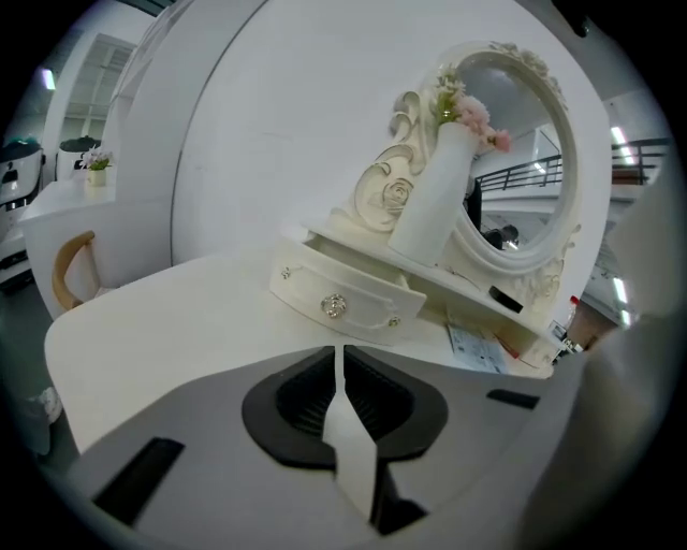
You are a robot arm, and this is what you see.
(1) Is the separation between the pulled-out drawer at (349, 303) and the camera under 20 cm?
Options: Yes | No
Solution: Yes
